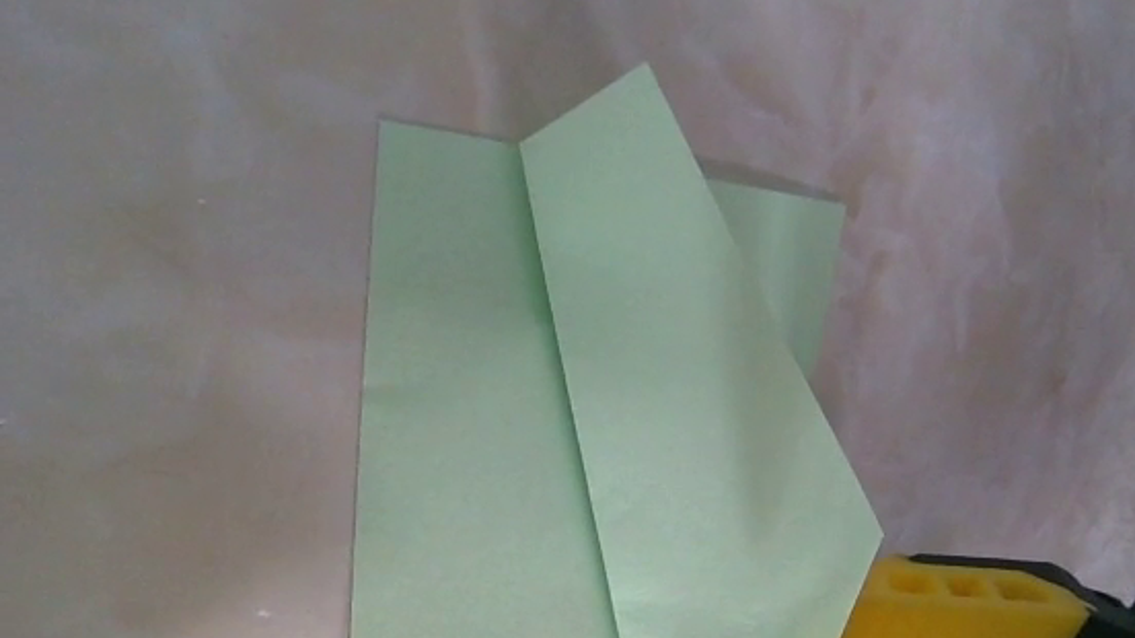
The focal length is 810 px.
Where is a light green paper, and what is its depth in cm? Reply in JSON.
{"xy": [733, 517], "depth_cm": 14.7}
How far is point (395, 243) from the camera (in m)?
0.101
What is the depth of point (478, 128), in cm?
10.4
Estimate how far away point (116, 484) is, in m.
0.087
